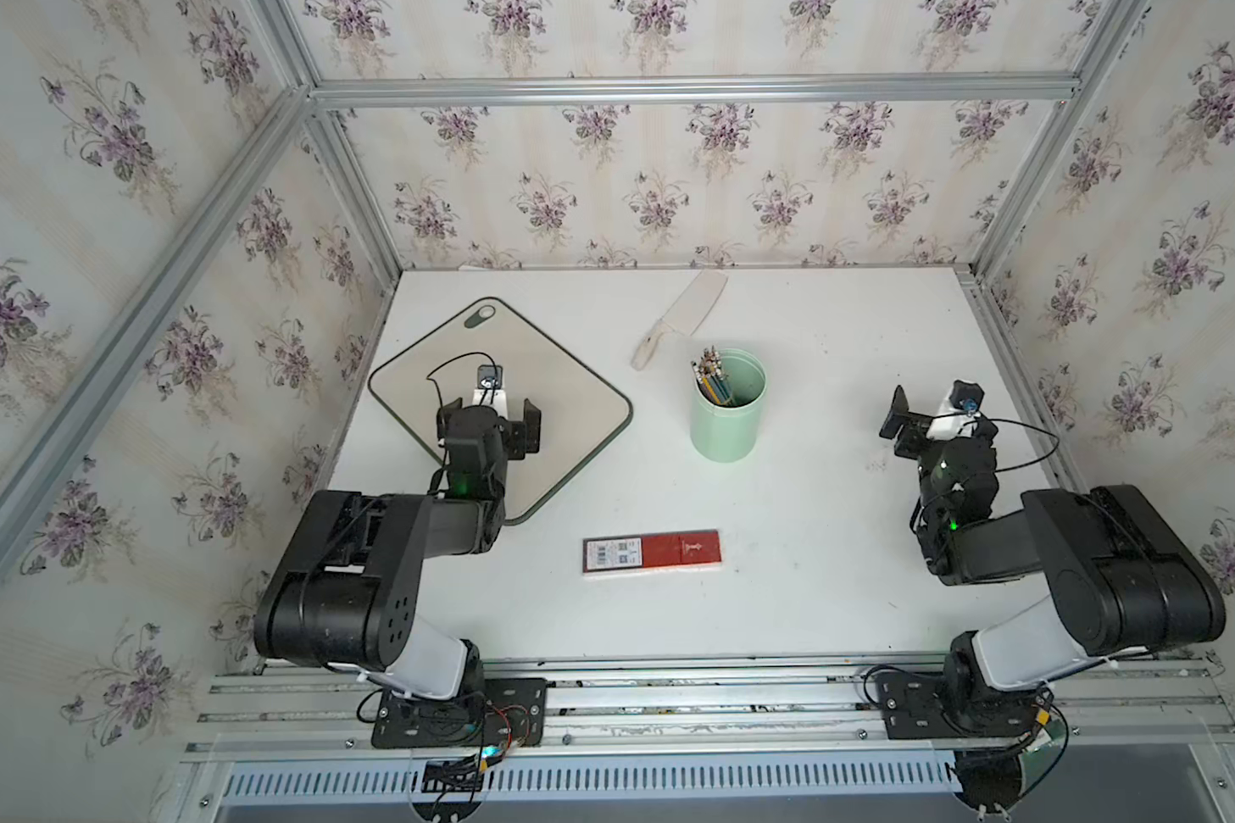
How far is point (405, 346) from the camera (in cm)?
110.5
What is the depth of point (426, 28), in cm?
91.8
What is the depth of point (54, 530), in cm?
58.3
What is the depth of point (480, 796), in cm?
69.7
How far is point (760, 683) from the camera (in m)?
0.777
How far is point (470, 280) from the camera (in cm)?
123.4
